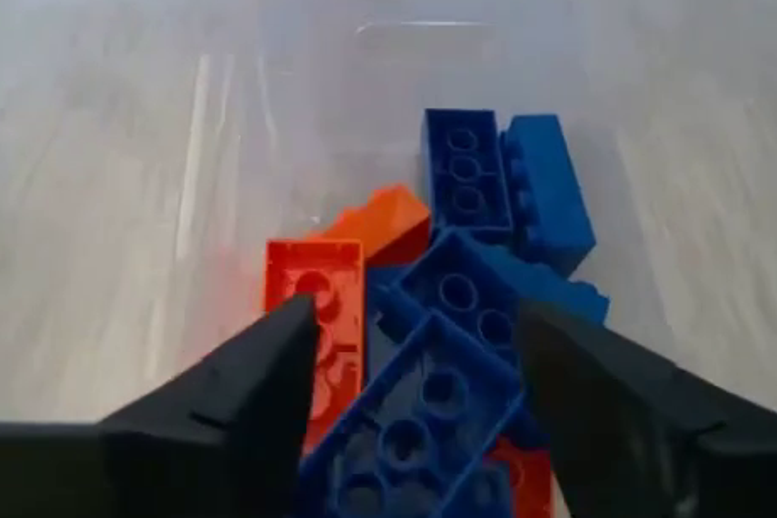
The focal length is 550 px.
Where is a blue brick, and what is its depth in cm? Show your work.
Pixel: (469, 190)
Edge pixels: (429, 179), (503, 174)
Size in the image = sqrt((503 - 429)**2 + (179 - 174)**2) = 74 px
Actual size ~ 3.0 cm
Depth = focal length * actual size / size in the image = 550 * 3.0 / 74 = 22.3 cm
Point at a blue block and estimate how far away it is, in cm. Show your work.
Pixel: (556, 237)
Edge pixels: (511, 199), (580, 191)
Size in the image = sqrt((580 - 511)**2 + (199 - 191)**2) = 69 px
Actual size ~ 2.5 cm
Depth = focal length * actual size / size in the image = 550 * 2.5 / 69 = 19.9 cm
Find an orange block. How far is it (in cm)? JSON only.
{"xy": [315, 266], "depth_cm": 17.5}
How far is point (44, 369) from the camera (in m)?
0.218
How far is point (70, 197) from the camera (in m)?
0.260
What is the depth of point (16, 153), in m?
0.274
